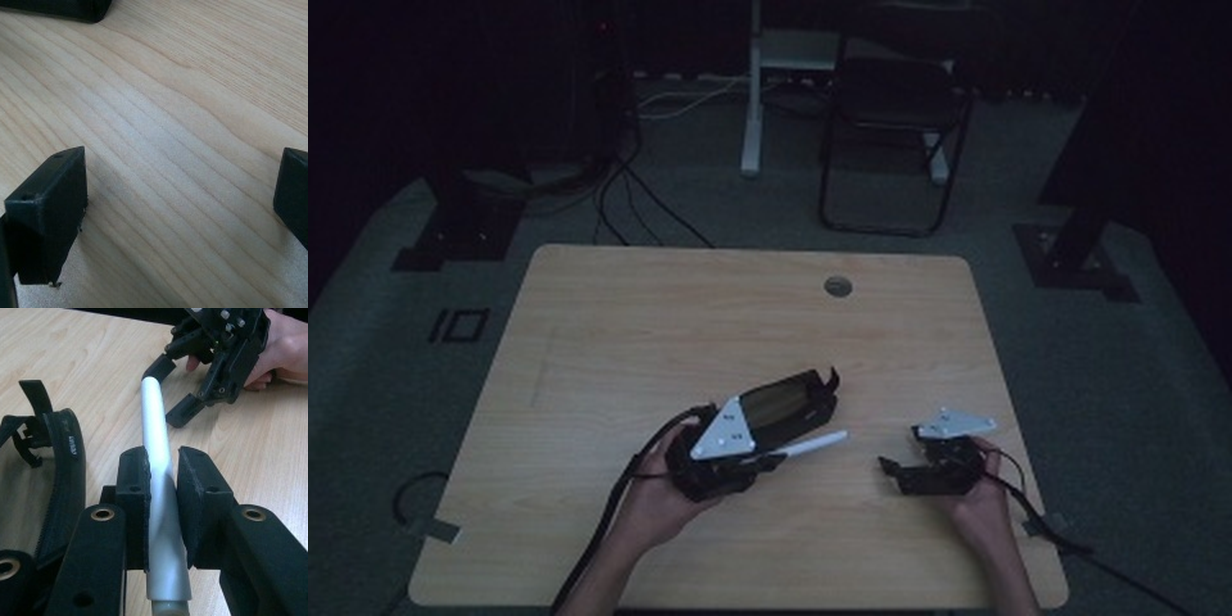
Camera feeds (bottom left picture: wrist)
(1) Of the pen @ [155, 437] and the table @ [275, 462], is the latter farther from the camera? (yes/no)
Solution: Yes.
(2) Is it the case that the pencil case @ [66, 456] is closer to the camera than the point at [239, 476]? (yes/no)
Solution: Yes.
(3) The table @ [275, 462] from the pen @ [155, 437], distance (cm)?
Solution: 17.3 centimetres.
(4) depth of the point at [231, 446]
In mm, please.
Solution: 293 millimetres.
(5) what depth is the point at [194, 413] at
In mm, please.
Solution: 292 millimetres.
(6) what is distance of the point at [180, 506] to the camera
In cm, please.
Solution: 9.9 centimetres.
